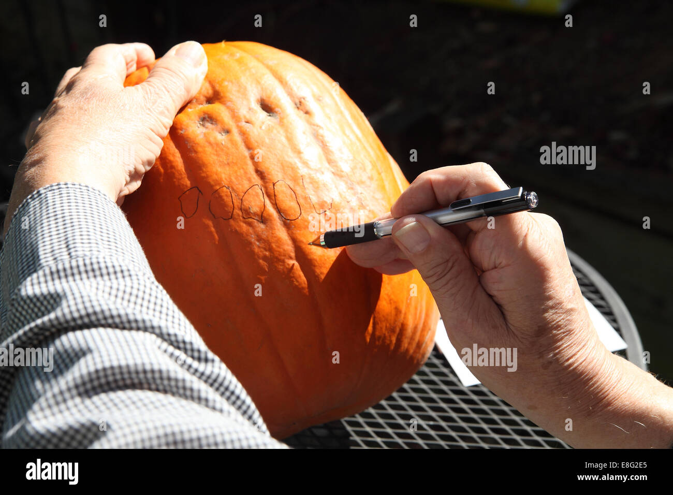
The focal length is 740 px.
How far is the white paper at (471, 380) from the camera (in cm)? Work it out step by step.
Edges: (444, 356), (615, 330)
True size ≈ 14.1 cm
Size in the image = √((615 - 444)² + (356 - 330)²) = 173 px
Distance from the camera = focal length × true size / size in the image = 740 × 14.1 / 173 = 60.3 cm
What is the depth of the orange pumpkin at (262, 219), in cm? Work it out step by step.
Edges: (204, 47), (429, 356)
True size ≈ 24.5 cm
Size in the image = √((429 - 204)² + (356 - 47)²) = 382 px
Distance from the camera = focal length × true size / size in the image = 740 × 24.5 / 382 = 47.5 cm
